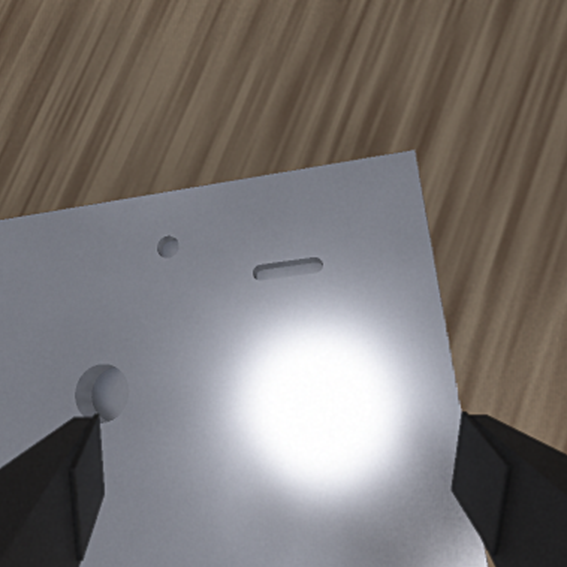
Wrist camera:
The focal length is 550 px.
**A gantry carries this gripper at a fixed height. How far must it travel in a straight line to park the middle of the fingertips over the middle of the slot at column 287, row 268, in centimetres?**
about 5 cm

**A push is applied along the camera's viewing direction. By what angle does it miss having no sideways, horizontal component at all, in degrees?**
about 15 degrees

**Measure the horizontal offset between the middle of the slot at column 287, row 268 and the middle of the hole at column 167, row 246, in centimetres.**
about 4 cm

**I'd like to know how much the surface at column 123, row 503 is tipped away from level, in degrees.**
about 0 degrees

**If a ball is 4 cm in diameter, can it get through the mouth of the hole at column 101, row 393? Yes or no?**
no

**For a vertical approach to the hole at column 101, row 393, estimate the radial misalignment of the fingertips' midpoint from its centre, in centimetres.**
about 7 cm

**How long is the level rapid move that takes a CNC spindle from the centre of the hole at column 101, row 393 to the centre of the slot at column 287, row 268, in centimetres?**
about 7 cm

